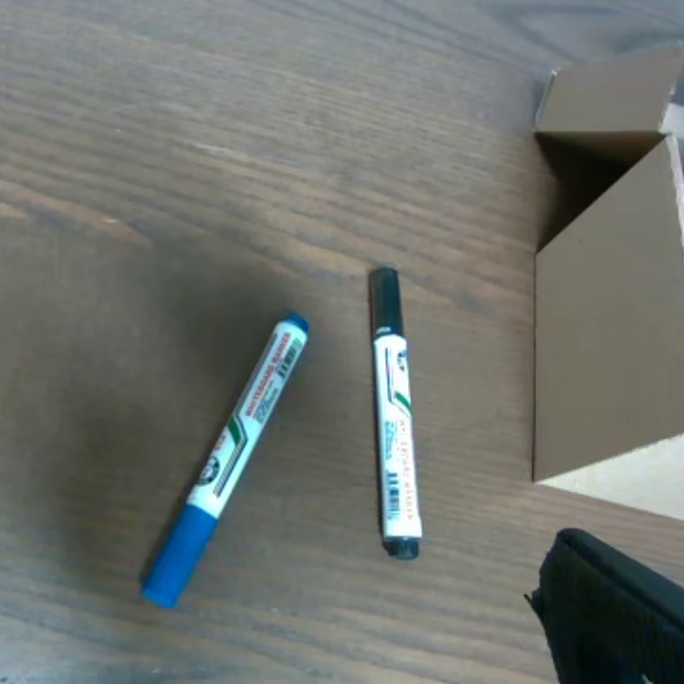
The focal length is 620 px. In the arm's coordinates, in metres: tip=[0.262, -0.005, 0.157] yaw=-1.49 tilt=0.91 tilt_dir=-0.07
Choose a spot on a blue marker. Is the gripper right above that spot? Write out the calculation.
Blue marker: at (179, 557)
Going straight down, the gripper lands at: (172, 602)
Offset right in the picture ≈ 0.002 m
Offset up in the picture ≈ 0.016 m
Picture right, in the arm's axes = (cos(yaw), sin(yaw)) = (cos(-1.49), sin(-1.49)) = (0.081, -0.997)
Picture up, in the arm's axes = (-sin(yaw), cos(yaw)) = (0.997, 0.081)
Move = offset right * picture right + offset up * picture up = 0.002 * (0.081, -0.997) + 0.016 * (0.997, 0.081) = (0.016, -0.001) m
New position = tip + move = (0.262, -0.005) + (0.016, -0.001) = (0.278, -0.006) m
Distance to move = sqrt(0.016^2 + (-0.001)^2) = 0.016 m
Lined up (within 0.02 m)? 0.016 < 0.02, so yes
